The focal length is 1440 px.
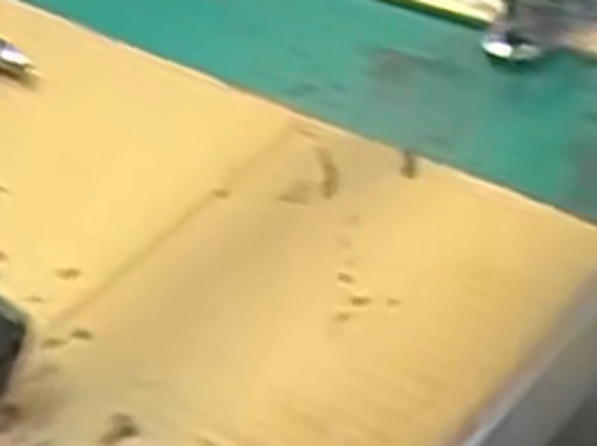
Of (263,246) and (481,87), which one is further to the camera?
(481,87)

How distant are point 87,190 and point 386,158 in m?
0.108

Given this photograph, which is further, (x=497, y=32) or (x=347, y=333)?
(x=497, y=32)

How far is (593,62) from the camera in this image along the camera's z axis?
0.555 m

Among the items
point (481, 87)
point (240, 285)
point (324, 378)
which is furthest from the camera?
point (481, 87)

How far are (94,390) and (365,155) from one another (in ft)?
0.462

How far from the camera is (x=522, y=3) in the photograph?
58.7 centimetres

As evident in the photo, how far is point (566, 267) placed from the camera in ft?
1.507

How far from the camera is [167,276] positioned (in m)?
0.482

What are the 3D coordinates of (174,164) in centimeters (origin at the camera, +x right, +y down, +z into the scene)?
(-4.6, -2.1, 53.1)

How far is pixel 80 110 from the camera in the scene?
568mm

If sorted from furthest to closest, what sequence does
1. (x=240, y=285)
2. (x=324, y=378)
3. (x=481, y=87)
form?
(x=481, y=87), (x=240, y=285), (x=324, y=378)

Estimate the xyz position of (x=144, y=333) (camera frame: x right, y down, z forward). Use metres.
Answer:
(-0.049, 0.035, 0.457)

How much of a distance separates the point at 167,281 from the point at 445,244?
9.3 cm

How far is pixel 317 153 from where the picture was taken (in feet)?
1.725

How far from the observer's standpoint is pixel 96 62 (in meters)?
0.589

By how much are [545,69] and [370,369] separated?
183mm

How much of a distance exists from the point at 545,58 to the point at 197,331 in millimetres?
196

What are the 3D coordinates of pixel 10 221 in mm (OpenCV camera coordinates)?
(-103, 0, 513)

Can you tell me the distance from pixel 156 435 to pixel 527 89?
22.4 cm

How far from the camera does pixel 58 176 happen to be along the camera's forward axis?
20.91 inches

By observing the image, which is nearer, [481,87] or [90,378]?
[90,378]

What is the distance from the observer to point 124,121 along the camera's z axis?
55.8 centimetres
